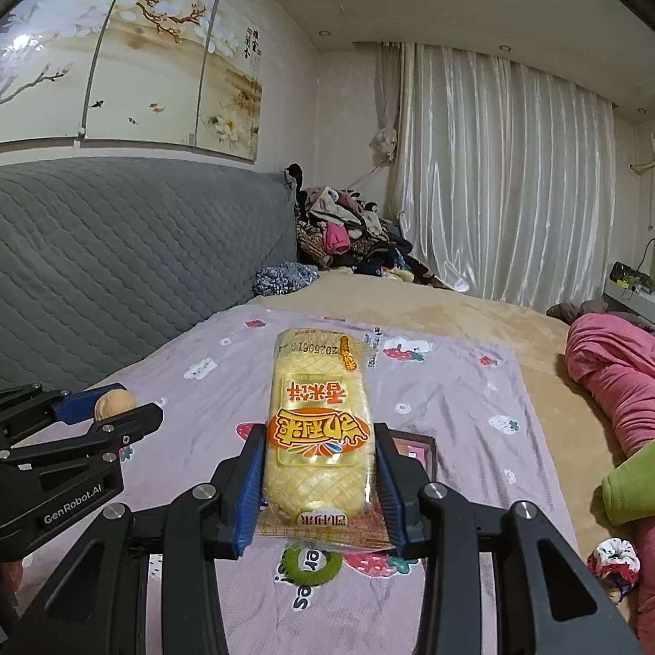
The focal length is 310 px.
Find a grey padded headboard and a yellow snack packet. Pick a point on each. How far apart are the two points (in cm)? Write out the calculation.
Grey padded headboard: pixel (112, 255), depth ≈ 66.6 cm
Yellow snack packet: pixel (319, 451), depth ≈ 10.0 cm
Difference in the image plane ≈ 63.1 cm
Depth difference = 66.6 - 10.0 = 56.6 cm
Total distance = √(difference in the image plane² + depth difference²) = √(63.1² + 56.6²) = 84.8 cm
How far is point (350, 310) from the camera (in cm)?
118.6
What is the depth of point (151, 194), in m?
0.767
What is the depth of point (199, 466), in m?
0.462
